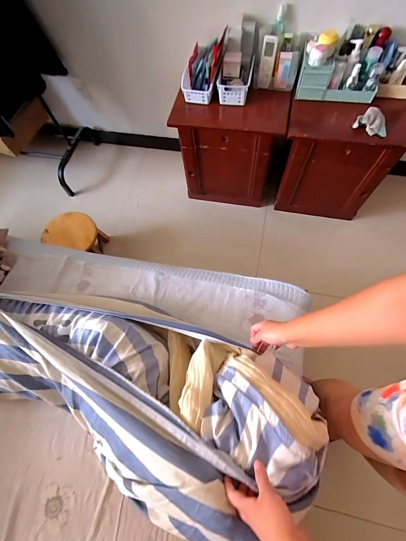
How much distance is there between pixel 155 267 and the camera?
0.868 meters

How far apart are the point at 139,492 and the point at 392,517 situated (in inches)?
38.39

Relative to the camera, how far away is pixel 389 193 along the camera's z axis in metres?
1.432

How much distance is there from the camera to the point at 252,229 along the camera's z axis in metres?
1.533

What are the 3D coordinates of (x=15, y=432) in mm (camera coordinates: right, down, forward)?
(-488, 421, 670)

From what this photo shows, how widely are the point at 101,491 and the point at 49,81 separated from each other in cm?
169.8

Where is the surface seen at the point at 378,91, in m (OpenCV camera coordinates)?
(0.624, -0.638, 0.915)

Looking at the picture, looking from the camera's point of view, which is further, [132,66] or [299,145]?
[132,66]

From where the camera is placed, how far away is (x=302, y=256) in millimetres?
1416

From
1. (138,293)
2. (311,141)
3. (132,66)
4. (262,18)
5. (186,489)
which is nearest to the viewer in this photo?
(186,489)

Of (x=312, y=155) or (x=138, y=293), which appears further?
(x=312, y=155)

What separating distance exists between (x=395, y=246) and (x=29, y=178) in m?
2.027

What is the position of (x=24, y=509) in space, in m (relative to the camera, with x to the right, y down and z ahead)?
(-0.425, 0.570, 0.614)

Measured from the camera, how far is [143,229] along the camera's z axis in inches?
56.50

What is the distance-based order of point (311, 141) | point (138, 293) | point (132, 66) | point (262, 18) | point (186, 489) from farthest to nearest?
point (132, 66) → point (262, 18) → point (311, 141) → point (138, 293) → point (186, 489)

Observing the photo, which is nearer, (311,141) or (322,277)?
(311,141)

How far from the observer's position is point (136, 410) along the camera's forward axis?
0.503 meters

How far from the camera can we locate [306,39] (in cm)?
91.8

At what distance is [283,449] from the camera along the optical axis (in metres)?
0.433

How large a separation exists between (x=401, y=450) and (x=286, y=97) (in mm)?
1174

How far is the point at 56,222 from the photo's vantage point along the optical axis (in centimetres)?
114.5

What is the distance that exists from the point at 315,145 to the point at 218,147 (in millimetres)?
380

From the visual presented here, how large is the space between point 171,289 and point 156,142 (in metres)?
1.111
